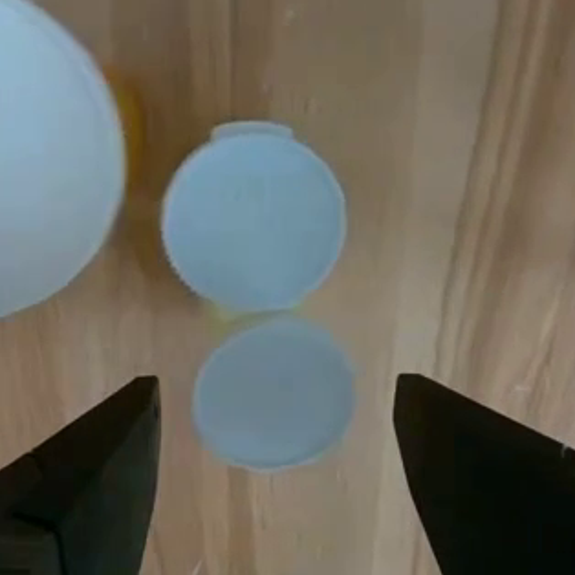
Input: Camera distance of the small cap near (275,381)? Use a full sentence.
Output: The small cap near (275,381) lies at roughly 9.3 centimetres from the camera.
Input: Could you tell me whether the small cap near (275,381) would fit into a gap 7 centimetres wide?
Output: Yes.
